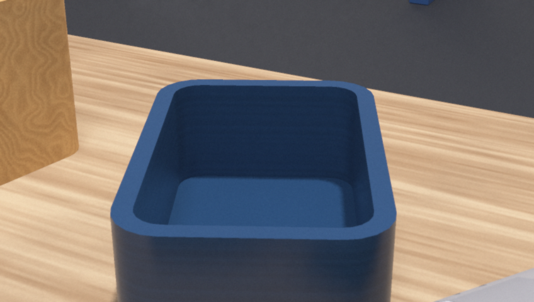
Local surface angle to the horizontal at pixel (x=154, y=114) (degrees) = 0
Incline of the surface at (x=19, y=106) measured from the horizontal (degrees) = 90
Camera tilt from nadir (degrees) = 65
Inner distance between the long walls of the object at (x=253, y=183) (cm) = 5.8
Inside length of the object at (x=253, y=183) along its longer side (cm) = 9.0
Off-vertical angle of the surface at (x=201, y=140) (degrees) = 0
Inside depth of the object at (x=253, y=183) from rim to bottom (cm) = 3.3
